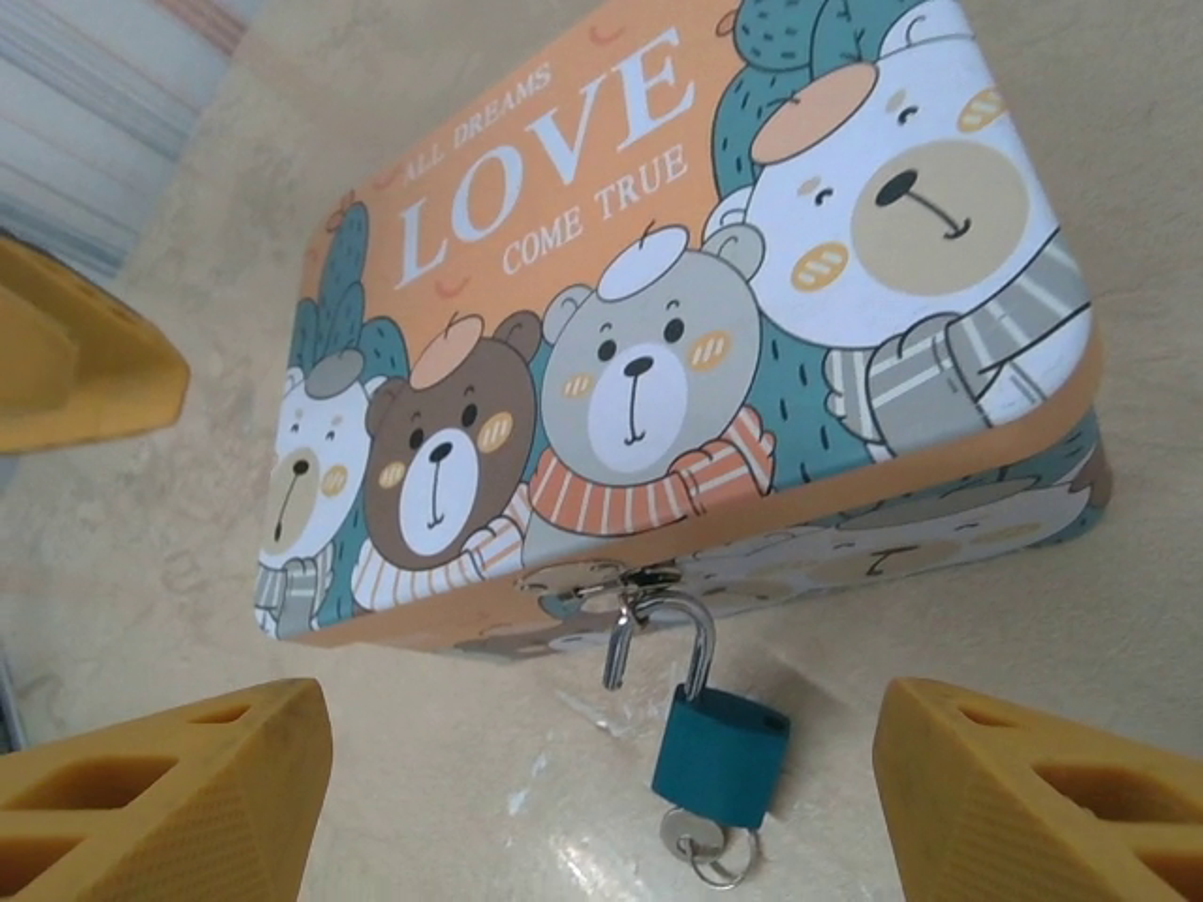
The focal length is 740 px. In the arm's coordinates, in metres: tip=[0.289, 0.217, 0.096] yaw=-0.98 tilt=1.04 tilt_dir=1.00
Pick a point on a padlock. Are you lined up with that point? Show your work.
Padlock: at (720, 752)
Spot straight below the gripper: (831, 748)
Error right in the image ≈ -0.015 m
Error up in the image ≈ -0.001 m
Image right, in the arm's axes = (cos(yaw), sin(yaw)) = (cos(-0.98), sin(-0.98)) = (0.557, -0.830)
Image up, in the arm's axes = (-sin(yaw), cos(yaw)) = (0.830, 0.557)
Move = error right · image right + error up · image up = -0.015 · (0.557, -0.830) + (-0.001) · (0.830, 0.557) = (-0.009, 0.012) m
Goal = tip + move = (0.289, 0.217) + (-0.009, 0.012) = (0.280, 0.229) m
Length of the move = √((-0.009)² + 0.012²) = 0.015 m
Lined up (within 0.02 m)? 0.015 < 0.02, so yes
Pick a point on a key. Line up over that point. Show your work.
Key: at (700, 850)
Spot straight below the gripper: (831, 748)
Error right in the image ≈ -0.033 m
Error up in the image ≈ -0.020 m
Image right, in the arm's axes = (cos(yaw), sin(yaw)) = (cos(-0.98), sin(-0.98)) = (0.557, -0.830)
Image up, in the arm's axes = (-sin(yaw), cos(yaw)) = (0.830, 0.557)
Move = error right · image right + error up · image up = -0.033 · (0.557, -0.830) + (-0.020) · (0.830, 0.557) = (-0.035, 0.016) m
Goal = tip + move = (0.289, 0.217) + (-0.035, 0.016) = (0.254, 0.233) m
Length of the move = √((-0.035)² + 0.016²) = 0.038 m
Lined up before the move (within 0.02 m)? 0.038 ≥ 0.02, so no
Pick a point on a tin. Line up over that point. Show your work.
Tin: at (621, 320)
Spot straight below the gripper: (831, 748)
Error right in the image ≈ -0.002 m
Error up in the image ≈ 0.067 m
Image right, in the arm's axes = (cos(yaw), sin(yaw)) = (cos(-0.98), sin(-0.98)) = (0.557, -0.830)
Image up, in the arm's axes = (-sin(yaw), cos(yaw)) = (0.830, 0.557)
Move = error right · image right + error up · image up = -0.002 · (0.557, -0.830) + 0.067 · (0.830, 0.557) = (0.054, 0.039) m
Goal = tip + move = (0.289, 0.217) + (0.054, 0.039) = (0.343, 0.256) m
Length of the move = √(0.054² + 0.039²) = 0.067 m
Lined up before the move (within 0.02 m)? 0.067 ≥ 0.02, so no
